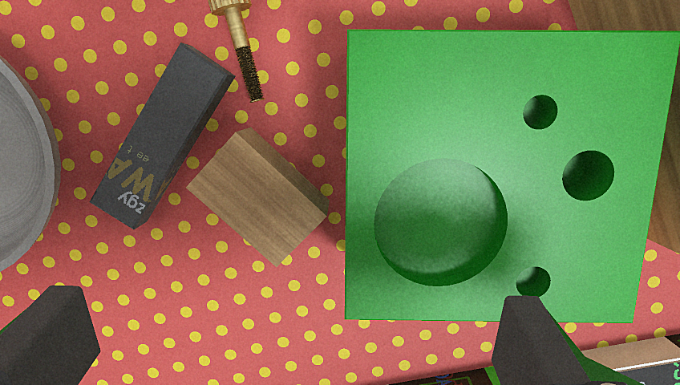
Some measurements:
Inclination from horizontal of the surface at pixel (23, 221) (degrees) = 42
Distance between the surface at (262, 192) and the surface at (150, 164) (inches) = 2
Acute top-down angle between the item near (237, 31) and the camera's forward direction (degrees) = 17
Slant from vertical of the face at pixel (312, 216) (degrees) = 90
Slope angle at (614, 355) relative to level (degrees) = 90
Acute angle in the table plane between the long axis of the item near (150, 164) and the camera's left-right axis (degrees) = 56
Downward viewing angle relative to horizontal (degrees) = 77
